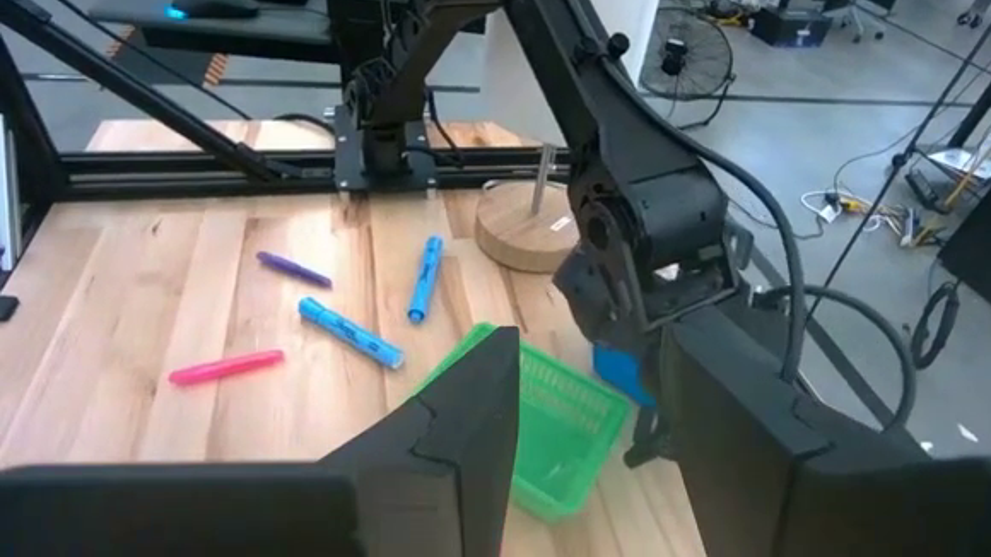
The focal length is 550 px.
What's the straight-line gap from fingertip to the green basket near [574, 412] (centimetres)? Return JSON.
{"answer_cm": 39.7}
